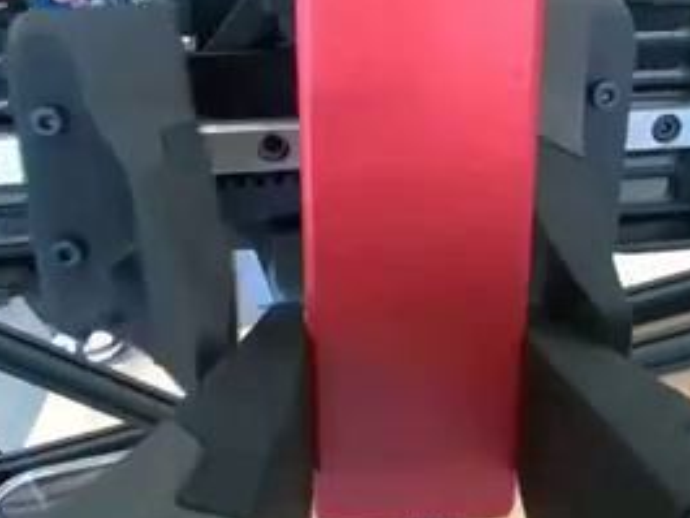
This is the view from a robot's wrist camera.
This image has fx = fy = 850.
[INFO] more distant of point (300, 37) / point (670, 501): Point (300, 37).
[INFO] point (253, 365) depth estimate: 86 millimetres.
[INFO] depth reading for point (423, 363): 98 millimetres.
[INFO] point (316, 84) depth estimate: 87 millimetres.
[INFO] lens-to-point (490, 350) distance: 97 millimetres.
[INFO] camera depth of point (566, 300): 107 millimetres.
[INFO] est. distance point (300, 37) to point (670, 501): 54 millimetres.
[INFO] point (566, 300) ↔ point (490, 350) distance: 16 millimetres.
